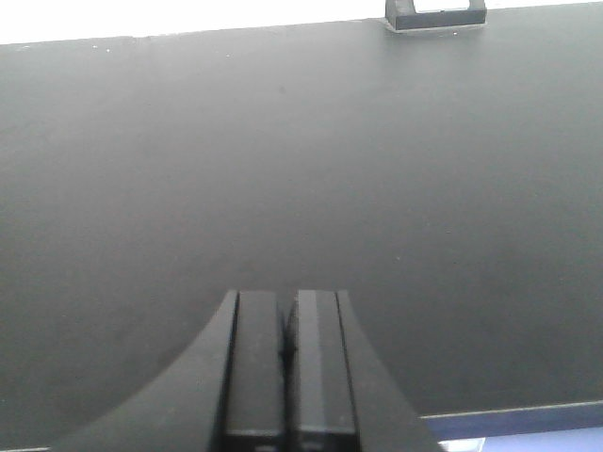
The depth of the spot at (600,86) is 54.4 centimetres.
The scene depth at the spot at (462,238) is 34.0 centimetres.
The depth of the spot at (99,222) is 38.4 centimetres.
Ranking the spot at (414,87) and the spot at (351,46) by depth, the farther comes out as the spot at (351,46).
From where the picture was taken, the spot at (305,175) is about 42.7 centimetres away.
The camera is separated from the spot at (320,438) by 7.1 centimetres.
